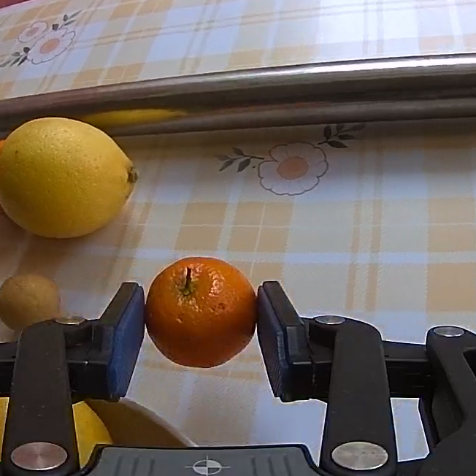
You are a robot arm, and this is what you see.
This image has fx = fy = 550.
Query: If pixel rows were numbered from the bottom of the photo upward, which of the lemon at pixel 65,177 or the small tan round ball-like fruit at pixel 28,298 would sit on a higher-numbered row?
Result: the lemon
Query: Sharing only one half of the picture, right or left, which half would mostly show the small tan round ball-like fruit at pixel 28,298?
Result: left
